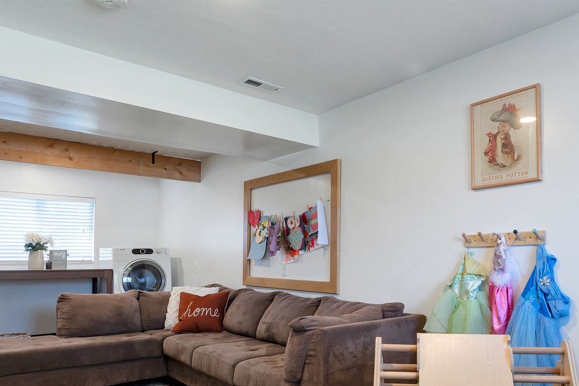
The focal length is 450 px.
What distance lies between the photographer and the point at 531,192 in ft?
7.87

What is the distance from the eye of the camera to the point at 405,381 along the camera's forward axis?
262cm

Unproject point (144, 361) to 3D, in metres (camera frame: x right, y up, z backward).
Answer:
(-1.23, -1.48, -4.03)

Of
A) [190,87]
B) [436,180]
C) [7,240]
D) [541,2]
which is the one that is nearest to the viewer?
[541,2]

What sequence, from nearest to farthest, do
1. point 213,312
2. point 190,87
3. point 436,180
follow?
point 436,180
point 190,87
point 213,312

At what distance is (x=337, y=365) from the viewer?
2422mm

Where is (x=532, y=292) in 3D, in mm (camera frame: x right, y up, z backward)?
(1298, -529, -2200)

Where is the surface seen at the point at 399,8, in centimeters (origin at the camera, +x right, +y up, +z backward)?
(59, 95, -242)

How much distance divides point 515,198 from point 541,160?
0.26m

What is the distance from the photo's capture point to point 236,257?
5.22 meters

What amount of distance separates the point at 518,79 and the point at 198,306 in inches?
131

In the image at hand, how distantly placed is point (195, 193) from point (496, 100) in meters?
4.40

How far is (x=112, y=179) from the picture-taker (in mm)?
6629

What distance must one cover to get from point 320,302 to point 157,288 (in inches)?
123

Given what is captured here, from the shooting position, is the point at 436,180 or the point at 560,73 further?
the point at 436,180

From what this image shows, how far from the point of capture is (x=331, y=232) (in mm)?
3801

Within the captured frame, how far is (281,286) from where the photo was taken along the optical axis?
4308mm

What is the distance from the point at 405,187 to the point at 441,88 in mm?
713

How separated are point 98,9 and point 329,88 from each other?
157 cm

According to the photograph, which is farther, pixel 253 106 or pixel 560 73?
pixel 253 106

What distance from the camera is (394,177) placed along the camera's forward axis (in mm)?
3329

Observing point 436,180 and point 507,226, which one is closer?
point 507,226

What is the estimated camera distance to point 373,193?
11.4 ft
